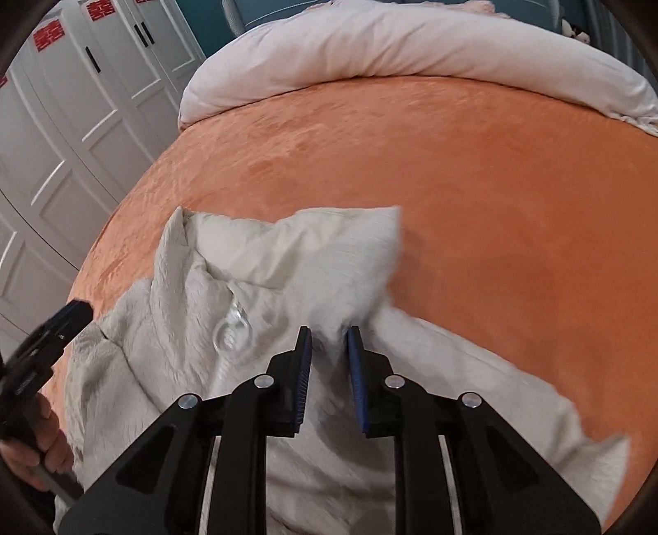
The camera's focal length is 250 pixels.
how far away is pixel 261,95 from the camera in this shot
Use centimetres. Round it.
57 centimetres
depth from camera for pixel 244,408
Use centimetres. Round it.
6 centimetres
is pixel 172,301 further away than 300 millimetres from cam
No
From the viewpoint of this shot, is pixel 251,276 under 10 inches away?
Yes
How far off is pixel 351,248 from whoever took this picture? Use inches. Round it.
6 inches
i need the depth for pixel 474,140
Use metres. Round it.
0.24 metres
